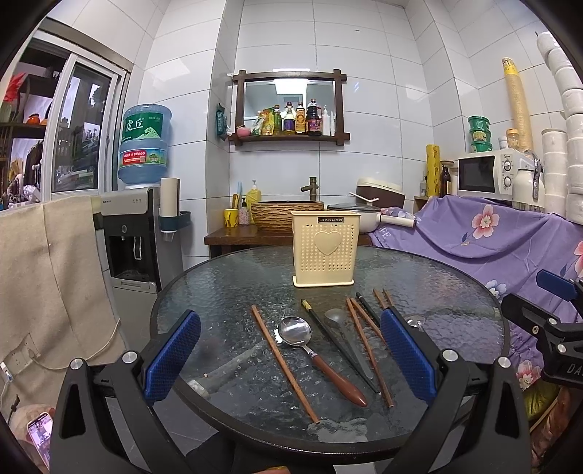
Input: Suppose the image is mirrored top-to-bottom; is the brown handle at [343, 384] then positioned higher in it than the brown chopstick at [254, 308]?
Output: yes
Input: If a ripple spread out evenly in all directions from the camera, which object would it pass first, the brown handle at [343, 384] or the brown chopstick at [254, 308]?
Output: the brown handle
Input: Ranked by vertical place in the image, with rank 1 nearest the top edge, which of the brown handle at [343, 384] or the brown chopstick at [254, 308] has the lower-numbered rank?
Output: the brown chopstick
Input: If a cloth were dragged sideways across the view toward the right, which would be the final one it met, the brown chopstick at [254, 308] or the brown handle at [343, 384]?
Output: the brown handle
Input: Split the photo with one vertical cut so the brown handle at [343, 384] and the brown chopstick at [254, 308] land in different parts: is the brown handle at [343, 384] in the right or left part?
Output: right
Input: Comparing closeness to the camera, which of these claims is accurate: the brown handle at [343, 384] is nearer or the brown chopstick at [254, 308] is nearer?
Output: the brown handle is nearer
